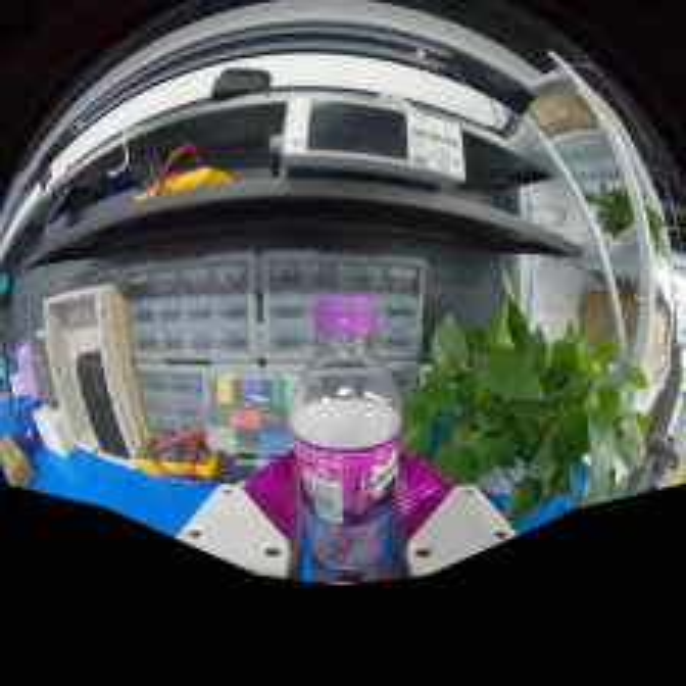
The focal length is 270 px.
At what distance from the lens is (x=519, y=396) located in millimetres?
232

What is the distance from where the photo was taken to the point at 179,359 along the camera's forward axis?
16.42 inches

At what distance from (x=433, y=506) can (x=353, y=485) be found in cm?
3.7

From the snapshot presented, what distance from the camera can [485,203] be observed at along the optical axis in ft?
1.986

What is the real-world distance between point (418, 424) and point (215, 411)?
0.314m

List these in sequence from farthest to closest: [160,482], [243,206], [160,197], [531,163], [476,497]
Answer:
[531,163]
[160,482]
[243,206]
[160,197]
[476,497]

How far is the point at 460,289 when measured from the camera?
0.635 meters

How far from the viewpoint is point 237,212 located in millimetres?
348

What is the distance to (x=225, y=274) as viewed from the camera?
0.392 meters

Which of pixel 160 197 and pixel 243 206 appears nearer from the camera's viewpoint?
pixel 160 197

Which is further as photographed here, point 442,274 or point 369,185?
point 442,274

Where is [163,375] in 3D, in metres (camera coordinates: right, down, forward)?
(-0.337, 0.062, 0.417)

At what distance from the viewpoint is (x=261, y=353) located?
1.423 feet

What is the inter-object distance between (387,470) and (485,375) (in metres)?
0.209

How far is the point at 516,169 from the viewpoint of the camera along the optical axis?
17.36 inches

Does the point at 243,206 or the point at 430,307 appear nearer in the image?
the point at 243,206

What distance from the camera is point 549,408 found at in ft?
0.794

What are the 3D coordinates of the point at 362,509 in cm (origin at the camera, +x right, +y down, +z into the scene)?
(0.9, 8.2, 11.2)

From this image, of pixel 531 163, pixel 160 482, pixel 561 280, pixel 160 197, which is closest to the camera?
pixel 160 197

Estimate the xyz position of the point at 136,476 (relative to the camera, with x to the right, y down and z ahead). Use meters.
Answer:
(-0.394, 0.255, 0.335)

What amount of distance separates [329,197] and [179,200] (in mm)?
179

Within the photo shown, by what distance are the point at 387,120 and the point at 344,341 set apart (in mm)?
260

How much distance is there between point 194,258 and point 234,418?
269 mm
